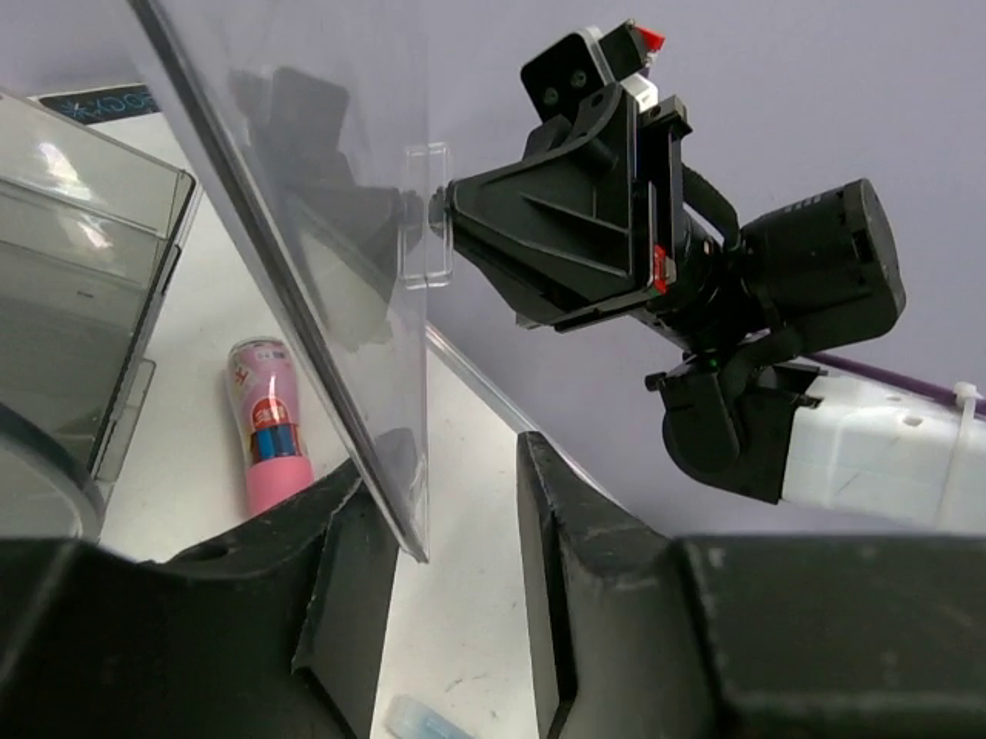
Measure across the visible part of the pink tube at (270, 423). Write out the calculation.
Real size ≈ 3.9 cm
Edge pixels: (239, 429), (299, 419)
Size in the image = sqrt((299 - 239)^2 + (429 - 419)^2) = 61 px
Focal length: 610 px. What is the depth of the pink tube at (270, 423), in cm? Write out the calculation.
Depth = focal length * real size / size in the image = 610 * 3.9 / 61 = 39.0 cm
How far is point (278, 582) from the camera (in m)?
0.065
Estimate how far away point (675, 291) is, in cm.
28.4
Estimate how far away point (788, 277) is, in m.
0.276
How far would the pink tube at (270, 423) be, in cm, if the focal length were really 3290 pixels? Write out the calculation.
Depth = focal length * real size / size in the image = 3290 * 3.9 / 61 = 210.3 cm
